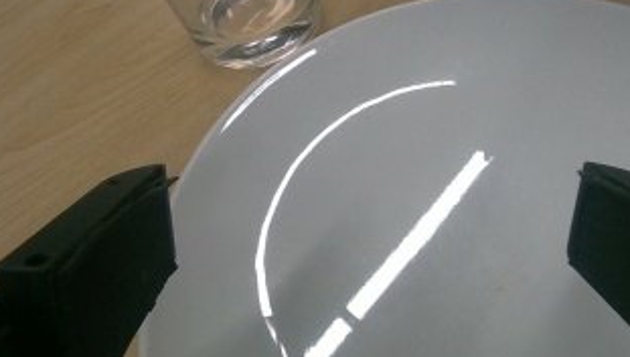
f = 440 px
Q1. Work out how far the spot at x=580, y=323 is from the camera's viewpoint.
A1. 11.8 centimetres.

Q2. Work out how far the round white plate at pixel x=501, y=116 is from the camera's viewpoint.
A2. 15.2 centimetres.

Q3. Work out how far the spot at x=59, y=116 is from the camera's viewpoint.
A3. 20.8 centimetres.

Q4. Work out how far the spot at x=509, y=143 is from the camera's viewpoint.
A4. 14.7 centimetres.

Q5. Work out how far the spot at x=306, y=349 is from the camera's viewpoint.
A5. 12.7 centimetres.

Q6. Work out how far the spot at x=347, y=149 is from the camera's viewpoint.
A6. 15.7 centimetres.

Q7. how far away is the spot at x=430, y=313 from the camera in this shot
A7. 12.6 centimetres.

